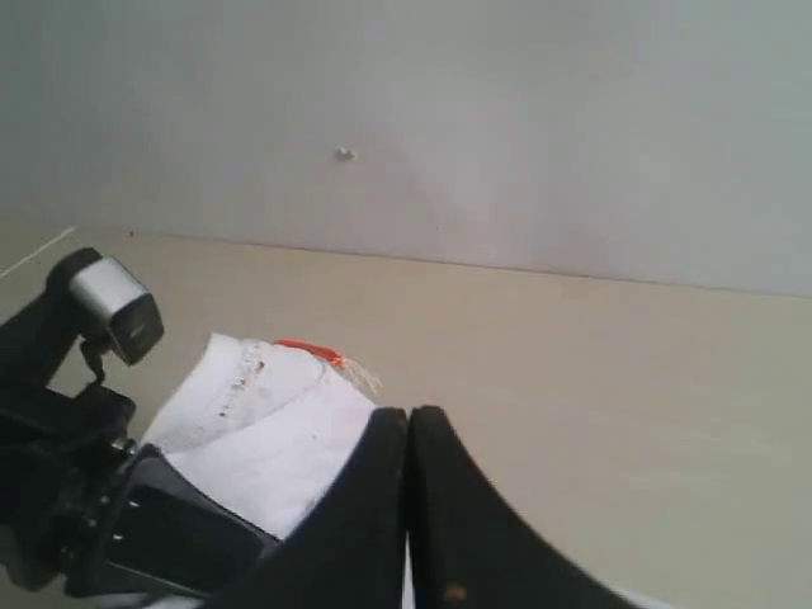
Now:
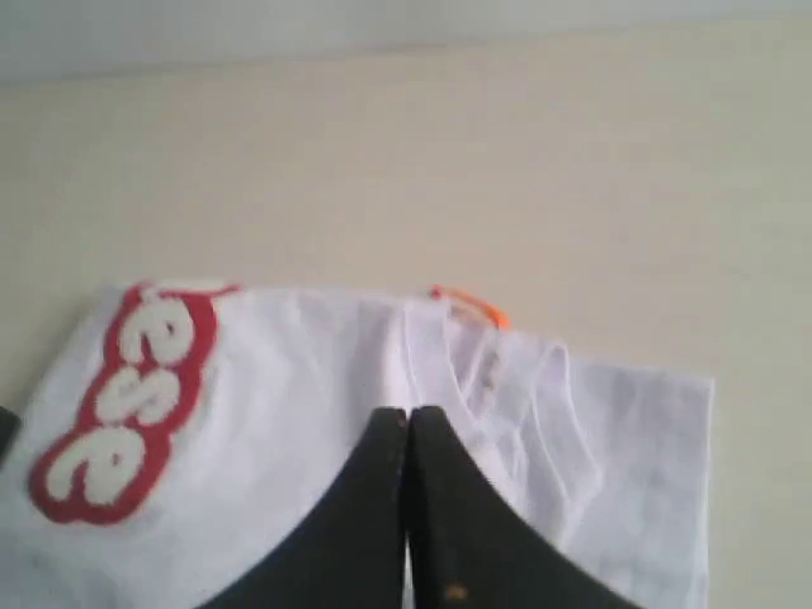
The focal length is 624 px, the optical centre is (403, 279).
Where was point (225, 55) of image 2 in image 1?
[406, 252]
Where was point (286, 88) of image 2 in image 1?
[452, 288]
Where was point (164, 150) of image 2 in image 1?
[342, 322]
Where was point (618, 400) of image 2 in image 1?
out of view
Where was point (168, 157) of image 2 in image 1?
[344, 329]
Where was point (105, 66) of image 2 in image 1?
[307, 243]
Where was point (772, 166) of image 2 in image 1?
out of view
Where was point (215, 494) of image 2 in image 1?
out of view
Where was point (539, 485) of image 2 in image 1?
out of view
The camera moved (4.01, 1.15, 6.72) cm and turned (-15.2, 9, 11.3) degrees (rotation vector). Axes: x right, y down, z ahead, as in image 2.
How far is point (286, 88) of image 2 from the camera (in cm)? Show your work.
Match in image 1: (452, 288)
Lens distortion: small
With the camera's turn undone = (452, 288) rotated by (15.2, -9, -11.3) degrees = (338, 119)
Disparity in x = 338 - 286 = 52 px
Pixels from centre = 338 - 403 = -65 px
Depth = (focal length · move right - pixels from centre · move ahead) / disparity = (624 · 4.01 - (-65) · 6.72) / 52 = (2502.24 - (-436.8)) / 52 = 2939.04 / 52 = 56.5 cm
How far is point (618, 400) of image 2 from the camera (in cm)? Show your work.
Match in image 1: out of view, so can't triangulate
Estimated depth ≈ 30.4 cm
